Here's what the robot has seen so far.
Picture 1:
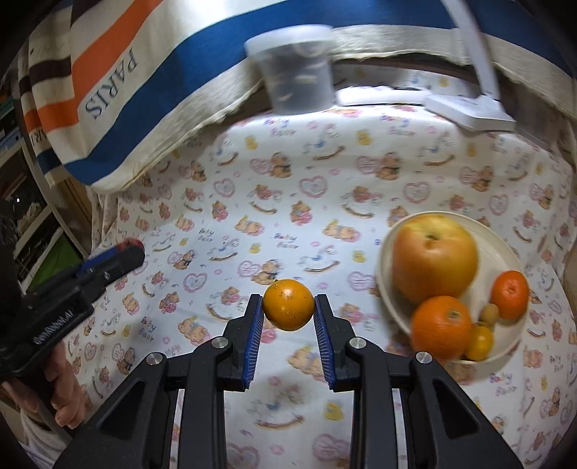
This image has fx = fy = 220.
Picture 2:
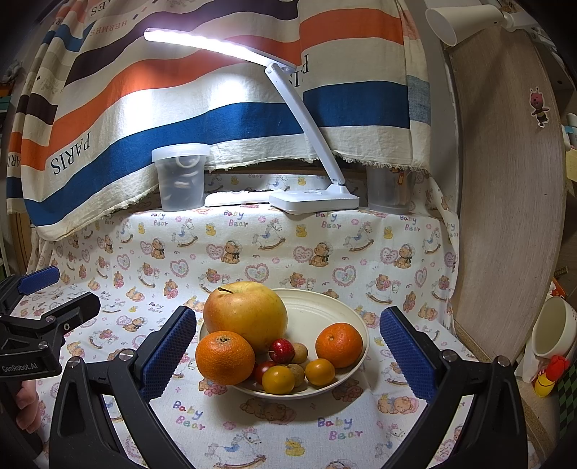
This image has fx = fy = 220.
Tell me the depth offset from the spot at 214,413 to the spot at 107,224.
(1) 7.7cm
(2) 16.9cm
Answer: 2
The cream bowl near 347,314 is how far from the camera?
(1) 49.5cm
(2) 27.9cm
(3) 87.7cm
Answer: 2
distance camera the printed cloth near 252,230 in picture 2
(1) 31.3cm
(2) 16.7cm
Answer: 1
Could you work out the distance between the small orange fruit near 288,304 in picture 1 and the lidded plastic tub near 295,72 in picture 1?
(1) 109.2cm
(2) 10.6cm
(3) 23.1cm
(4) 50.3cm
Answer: 3
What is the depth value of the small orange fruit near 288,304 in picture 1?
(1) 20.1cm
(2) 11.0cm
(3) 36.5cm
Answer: 2
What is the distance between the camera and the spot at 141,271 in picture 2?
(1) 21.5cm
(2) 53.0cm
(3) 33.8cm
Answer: 3
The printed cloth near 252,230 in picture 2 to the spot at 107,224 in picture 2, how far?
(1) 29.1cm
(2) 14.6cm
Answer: 1
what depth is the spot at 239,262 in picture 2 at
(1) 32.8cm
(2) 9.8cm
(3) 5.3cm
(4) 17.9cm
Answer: 1
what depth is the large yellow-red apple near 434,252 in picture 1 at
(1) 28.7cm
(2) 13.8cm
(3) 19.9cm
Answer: 2
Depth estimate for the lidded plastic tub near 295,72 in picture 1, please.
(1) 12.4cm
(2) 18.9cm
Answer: 2
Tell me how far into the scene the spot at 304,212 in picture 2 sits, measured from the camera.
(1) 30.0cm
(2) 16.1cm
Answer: 1
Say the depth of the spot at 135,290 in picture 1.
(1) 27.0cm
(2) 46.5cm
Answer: 1
